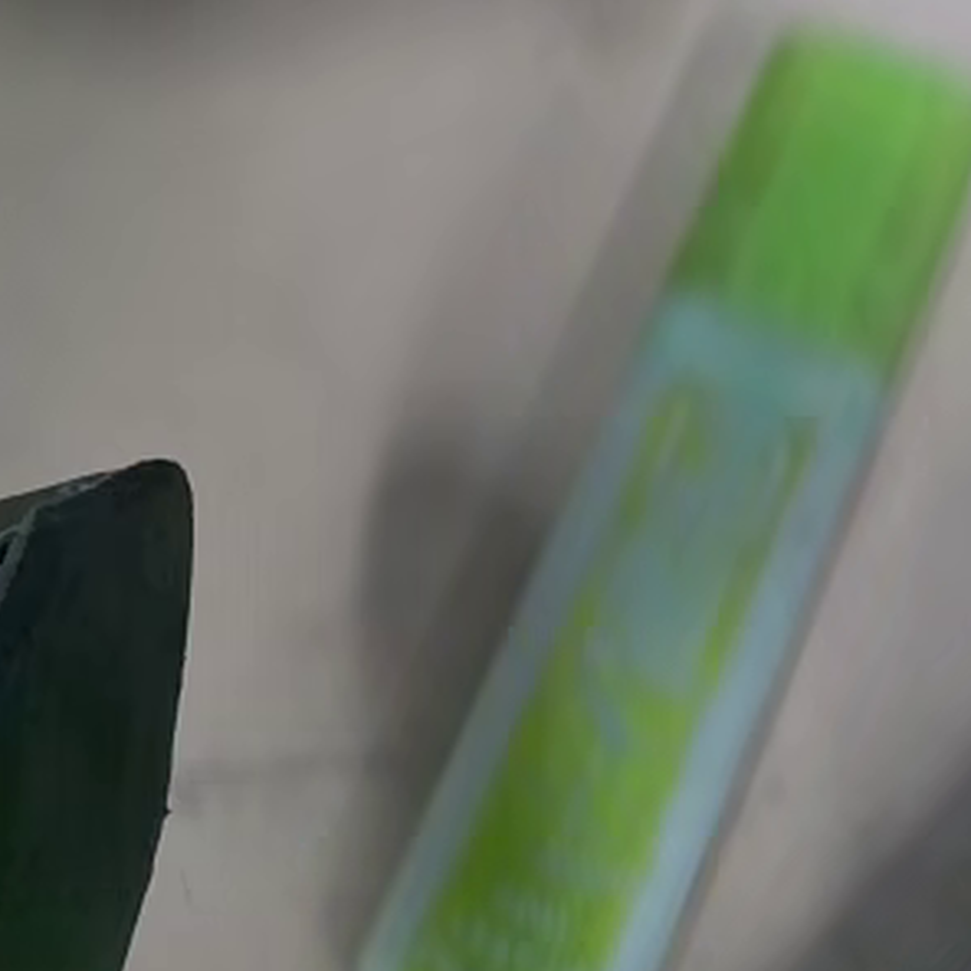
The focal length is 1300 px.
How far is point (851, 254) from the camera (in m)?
0.125
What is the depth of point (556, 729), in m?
0.116
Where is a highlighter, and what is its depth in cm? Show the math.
Position in the image: (690, 592)
Endpoints: (554, 530), (800, 641)
Apparent size = √((800 − 554)² + (641 − 530)²) = 270 px
Physical size ≈ 2.4 cm
Distance from the camera = focal length × physical size ÷ apparent size = 1300 × 2.4 ÷ 270 = 11.6 cm
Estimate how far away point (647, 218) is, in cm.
13.6
